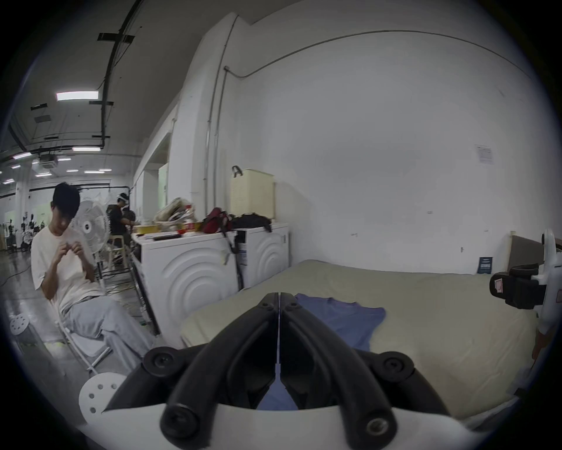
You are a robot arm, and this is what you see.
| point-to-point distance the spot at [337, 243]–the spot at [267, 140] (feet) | 4.5 |
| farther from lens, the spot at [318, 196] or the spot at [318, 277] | spot at [318, 196] |
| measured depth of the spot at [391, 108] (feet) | 3.3 |
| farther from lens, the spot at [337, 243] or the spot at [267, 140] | spot at [267, 140] |
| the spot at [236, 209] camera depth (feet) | 4.8 |
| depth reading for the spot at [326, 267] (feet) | 4.2 |
